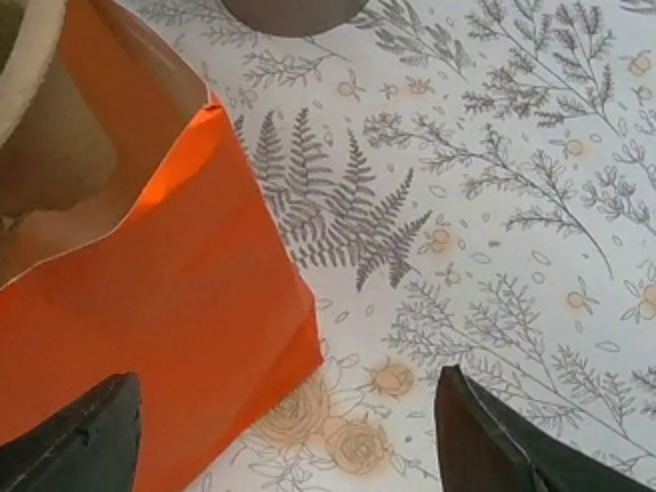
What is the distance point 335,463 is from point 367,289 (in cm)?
9.4

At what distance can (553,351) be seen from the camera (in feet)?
1.351

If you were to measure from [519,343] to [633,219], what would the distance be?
0.096m

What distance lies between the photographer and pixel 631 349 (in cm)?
41.1

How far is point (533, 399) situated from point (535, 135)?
151 mm

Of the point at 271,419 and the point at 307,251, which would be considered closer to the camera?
the point at 271,419

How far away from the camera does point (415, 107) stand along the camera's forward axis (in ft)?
1.519

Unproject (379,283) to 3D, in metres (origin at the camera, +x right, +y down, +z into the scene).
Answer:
(0.027, 0.020, 0.426)

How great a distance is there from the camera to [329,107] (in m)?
0.464

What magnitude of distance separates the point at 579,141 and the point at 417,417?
0.600ft

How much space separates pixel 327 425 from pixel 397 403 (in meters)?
0.038

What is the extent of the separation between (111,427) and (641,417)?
0.343 m

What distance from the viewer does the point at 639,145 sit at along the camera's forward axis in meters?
0.452

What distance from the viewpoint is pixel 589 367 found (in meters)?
0.409

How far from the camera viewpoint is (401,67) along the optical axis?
472 mm

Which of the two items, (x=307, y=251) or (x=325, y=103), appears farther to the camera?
(x=325, y=103)

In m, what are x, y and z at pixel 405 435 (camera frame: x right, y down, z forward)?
(0.039, 0.097, 0.398)

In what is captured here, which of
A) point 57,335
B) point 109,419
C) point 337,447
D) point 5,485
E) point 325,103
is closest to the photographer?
point 5,485

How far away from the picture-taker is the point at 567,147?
1.484 ft

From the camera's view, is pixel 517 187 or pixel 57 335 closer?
pixel 57 335

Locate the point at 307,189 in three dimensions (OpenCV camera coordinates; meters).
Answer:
(-0.012, -0.032, 0.446)

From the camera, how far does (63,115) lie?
174mm

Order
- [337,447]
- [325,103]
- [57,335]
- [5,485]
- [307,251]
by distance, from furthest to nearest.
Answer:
[325,103] → [307,251] → [337,447] → [57,335] → [5,485]
